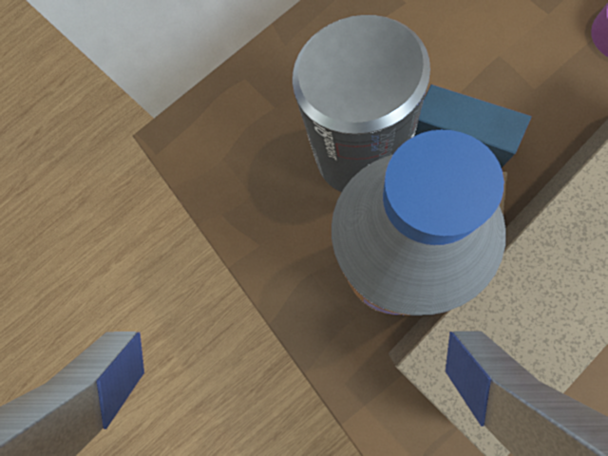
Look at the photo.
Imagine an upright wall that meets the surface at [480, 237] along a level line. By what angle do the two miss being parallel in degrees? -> 31°
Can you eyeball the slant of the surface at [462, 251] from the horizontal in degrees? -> 59°
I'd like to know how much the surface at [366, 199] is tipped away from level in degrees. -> 59°
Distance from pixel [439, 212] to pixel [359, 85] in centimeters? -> 12cm
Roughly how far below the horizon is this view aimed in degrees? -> 73°
